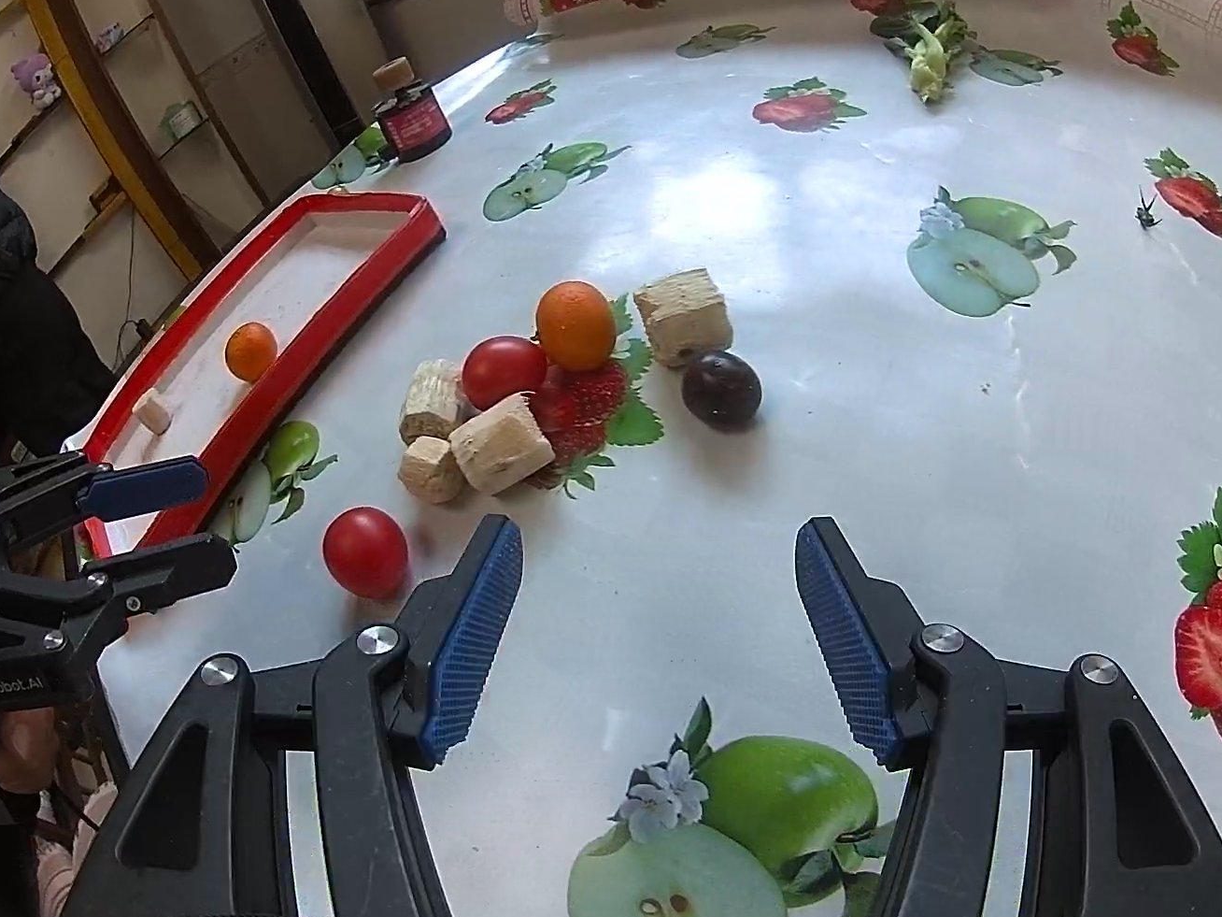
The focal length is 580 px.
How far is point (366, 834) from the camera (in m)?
0.04
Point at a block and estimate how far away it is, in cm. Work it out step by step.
Location: (684, 314)
Endpoints: (645, 332), (724, 301)
Apparent span = √((724 - 645)² + (332 - 301)²) = 85 px
Physical span ≈ 3.0 cm
Distance from the camera = focal length × physical span / apparent span = 580 × 3.0 / 85 = 20.5 cm
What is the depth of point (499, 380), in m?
0.21
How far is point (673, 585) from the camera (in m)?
0.17
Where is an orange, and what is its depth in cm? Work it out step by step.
Location: (575, 322)
Endpoints: (575, 280), (575, 371)
Apparent span = 371 - 280 = 91 px
Physical span ≈ 3.5 cm
Distance from the camera = focal length × physical span / apparent span = 580 × 3.5 / 91 = 22.3 cm
